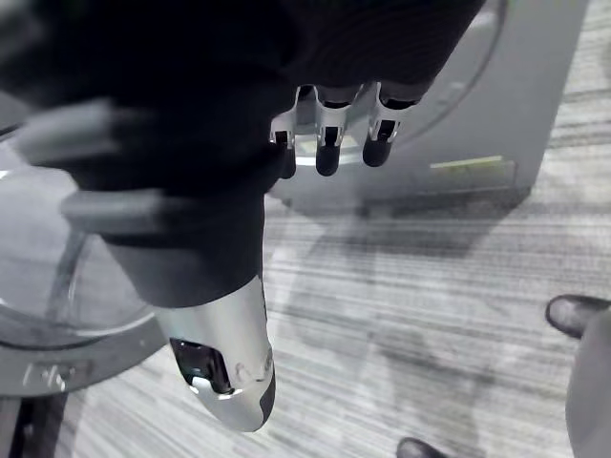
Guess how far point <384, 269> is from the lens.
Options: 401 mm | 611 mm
611 mm
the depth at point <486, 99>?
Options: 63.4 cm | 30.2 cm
30.2 cm
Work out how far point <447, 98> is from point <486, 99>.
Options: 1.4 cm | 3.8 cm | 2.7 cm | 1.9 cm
3.8 cm
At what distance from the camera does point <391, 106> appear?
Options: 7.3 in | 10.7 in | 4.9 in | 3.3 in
4.9 in
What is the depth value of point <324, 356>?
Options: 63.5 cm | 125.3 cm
63.5 cm
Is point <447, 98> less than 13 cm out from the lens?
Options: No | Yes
No
